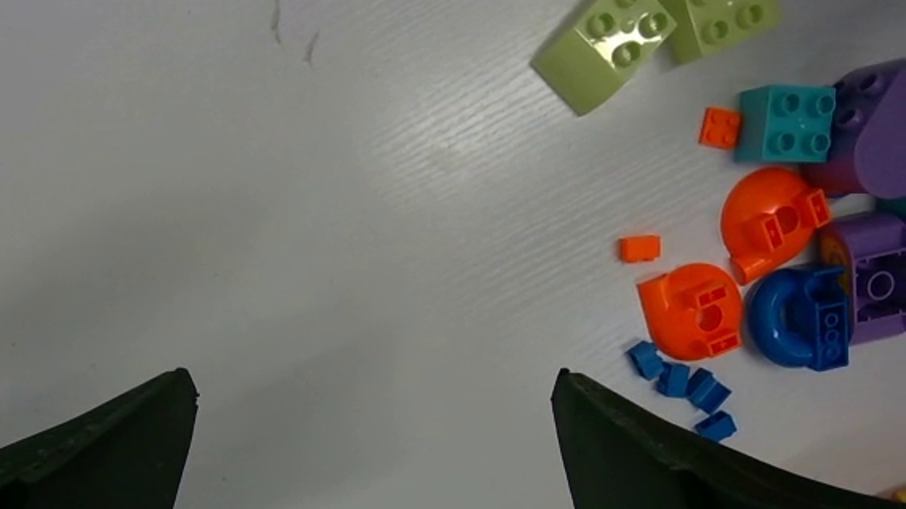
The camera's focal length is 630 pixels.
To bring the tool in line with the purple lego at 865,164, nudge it right.
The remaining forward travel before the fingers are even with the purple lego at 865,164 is 13.2 centimetres.
